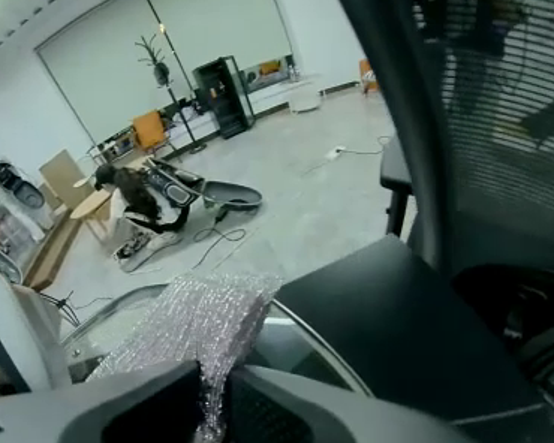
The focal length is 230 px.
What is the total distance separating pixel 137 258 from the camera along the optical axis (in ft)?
4.992

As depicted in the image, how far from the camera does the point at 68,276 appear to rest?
5.168 feet

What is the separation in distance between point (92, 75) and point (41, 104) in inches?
34.50

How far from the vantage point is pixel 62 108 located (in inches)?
85.62

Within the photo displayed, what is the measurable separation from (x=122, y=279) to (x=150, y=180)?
782 mm

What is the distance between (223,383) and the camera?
0.285ft

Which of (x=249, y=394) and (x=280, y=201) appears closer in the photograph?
(x=249, y=394)

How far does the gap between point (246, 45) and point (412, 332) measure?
12.803 feet

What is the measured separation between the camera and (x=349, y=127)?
242.0cm

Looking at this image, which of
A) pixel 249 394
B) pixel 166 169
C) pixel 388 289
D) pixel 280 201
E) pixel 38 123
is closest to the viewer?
pixel 249 394

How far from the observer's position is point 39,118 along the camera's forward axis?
80.13 inches

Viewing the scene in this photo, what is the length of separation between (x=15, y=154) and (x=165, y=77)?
2.600 metres

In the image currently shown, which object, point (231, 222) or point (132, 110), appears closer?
point (231, 222)

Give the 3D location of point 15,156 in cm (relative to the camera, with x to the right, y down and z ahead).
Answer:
(-378.5, -120.7, 197.4)

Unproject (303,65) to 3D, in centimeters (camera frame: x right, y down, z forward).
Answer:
(49.6, -239.7, 328.5)

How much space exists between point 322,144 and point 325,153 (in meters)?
0.199

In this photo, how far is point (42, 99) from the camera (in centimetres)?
196.9

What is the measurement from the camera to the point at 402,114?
0.127 m

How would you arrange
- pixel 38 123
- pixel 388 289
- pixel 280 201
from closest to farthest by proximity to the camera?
pixel 388 289, pixel 280 201, pixel 38 123

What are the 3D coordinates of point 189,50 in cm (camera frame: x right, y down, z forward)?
(-106.3, -244.5, 267.0)

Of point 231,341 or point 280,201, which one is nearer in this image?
point 231,341

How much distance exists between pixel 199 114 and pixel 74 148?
1986 mm

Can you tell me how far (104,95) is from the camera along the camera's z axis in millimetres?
2414
